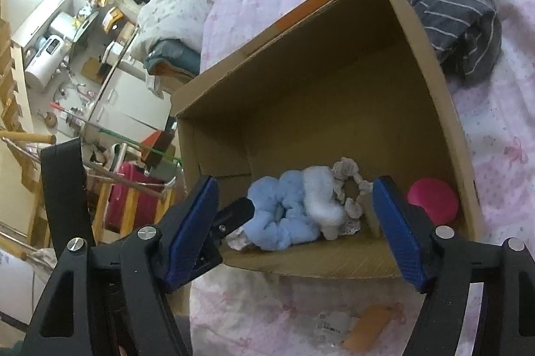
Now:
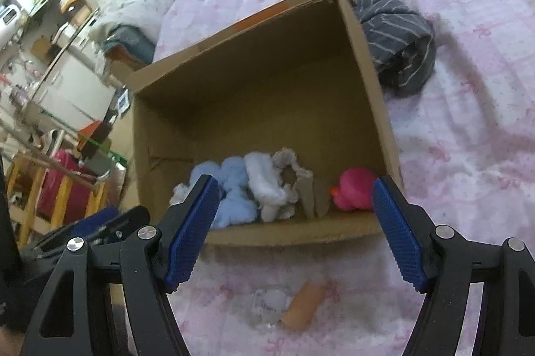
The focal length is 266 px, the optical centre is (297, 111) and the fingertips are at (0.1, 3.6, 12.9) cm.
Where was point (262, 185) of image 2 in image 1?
[314, 201]
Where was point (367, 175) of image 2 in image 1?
[439, 186]
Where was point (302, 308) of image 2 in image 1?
[366, 329]
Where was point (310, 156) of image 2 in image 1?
[376, 166]
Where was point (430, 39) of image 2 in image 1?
[493, 15]
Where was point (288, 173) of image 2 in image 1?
[350, 186]
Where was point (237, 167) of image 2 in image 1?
[296, 182]
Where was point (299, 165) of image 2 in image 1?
[361, 177]
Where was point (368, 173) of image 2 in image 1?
[440, 184]
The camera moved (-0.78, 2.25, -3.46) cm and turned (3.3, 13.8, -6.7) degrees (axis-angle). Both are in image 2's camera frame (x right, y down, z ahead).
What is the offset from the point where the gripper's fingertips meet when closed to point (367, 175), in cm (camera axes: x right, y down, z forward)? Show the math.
Match in image 1: (439, 186)
Lens distortion: too large to triangulate
Depth ≈ 23.8 cm
Right of the camera ≈ 6.6 cm
Down from the camera ≈ 6.0 cm
From the fingertips = (right, down, depth) − fingertips = (6.6, 6.0, 23.8) − (0.1, 3.6, 12.9) = (6.5, 2.4, 10.9) cm
If I closed now, would that point be between the fingertips? no
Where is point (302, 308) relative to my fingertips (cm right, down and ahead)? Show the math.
Match in image 1: (366, 329)
Lens distortion: too large to triangulate
Depth ≈ 19.5 cm
Right of the camera ≈ 0.5 cm
Down from the camera ≈ 18.0 cm
From the fingertips = (right, down, depth) − fingertips = (0.5, 18.0, 19.5) − (0.1, 3.6, 12.9) = (0.4, 14.4, 6.6) cm
If I closed now, would that point be between the fingertips? no
